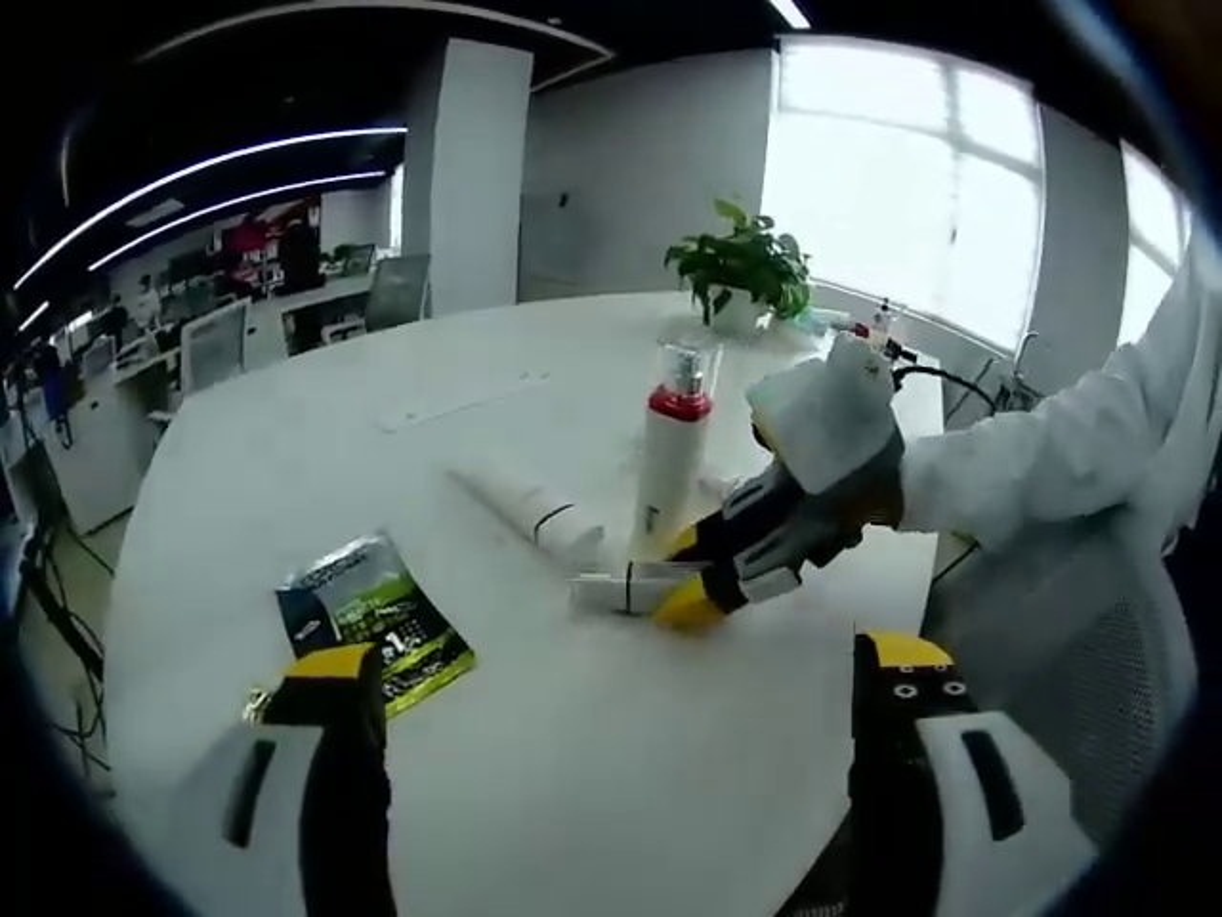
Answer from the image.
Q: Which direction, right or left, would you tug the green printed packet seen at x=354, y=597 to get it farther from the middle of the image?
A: Left
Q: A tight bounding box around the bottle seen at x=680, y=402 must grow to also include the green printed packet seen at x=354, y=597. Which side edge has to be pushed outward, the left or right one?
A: Left
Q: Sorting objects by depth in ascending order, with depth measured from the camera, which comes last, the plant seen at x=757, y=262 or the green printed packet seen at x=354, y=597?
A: The plant
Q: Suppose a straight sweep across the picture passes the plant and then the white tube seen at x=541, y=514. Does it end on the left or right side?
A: Left
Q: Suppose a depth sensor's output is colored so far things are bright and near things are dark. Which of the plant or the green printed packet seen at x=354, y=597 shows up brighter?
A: The plant
